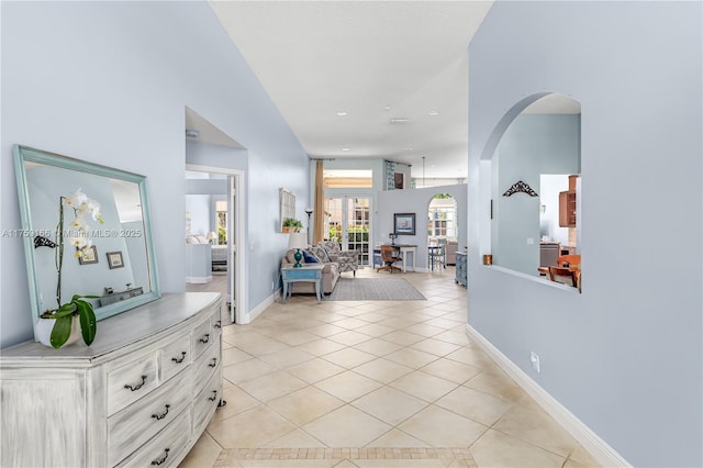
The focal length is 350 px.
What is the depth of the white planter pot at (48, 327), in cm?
139.6
